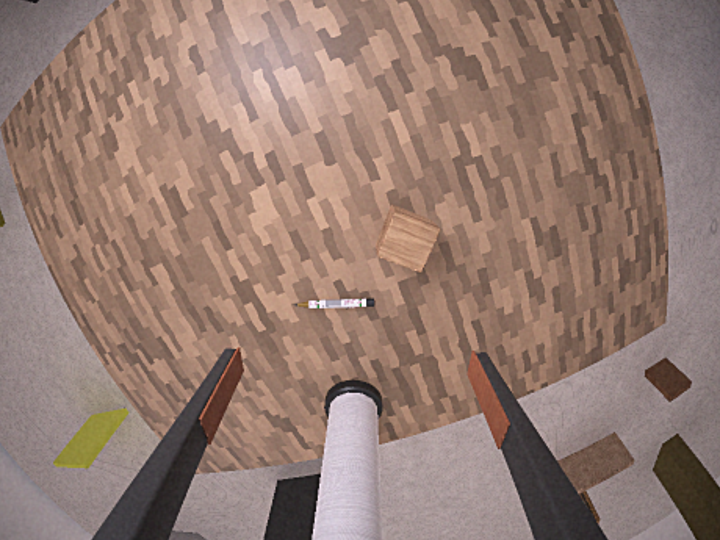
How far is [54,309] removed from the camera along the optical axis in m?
1.167

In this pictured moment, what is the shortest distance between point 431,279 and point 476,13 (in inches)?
13.86

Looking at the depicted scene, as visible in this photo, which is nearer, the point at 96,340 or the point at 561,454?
the point at 96,340

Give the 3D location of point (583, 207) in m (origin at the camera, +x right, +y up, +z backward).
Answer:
(0.310, 0.087, -0.398)

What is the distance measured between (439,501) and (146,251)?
6.070ft

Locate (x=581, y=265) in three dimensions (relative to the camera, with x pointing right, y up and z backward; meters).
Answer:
(0.325, 0.007, -0.426)

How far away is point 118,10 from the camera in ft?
0.991

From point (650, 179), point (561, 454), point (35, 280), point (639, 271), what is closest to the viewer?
point (650, 179)

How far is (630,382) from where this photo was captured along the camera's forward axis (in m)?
1.258

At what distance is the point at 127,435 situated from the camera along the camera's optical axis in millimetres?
1430

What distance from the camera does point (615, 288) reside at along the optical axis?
0.438m

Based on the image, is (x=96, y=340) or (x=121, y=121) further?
(x=96, y=340)

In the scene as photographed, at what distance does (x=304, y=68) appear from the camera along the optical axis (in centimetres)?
34.9

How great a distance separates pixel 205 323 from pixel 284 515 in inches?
50.92

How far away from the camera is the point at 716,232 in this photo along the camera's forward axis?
98.6 cm

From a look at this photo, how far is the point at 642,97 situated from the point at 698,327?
67.79 inches

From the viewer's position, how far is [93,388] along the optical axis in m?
1.323
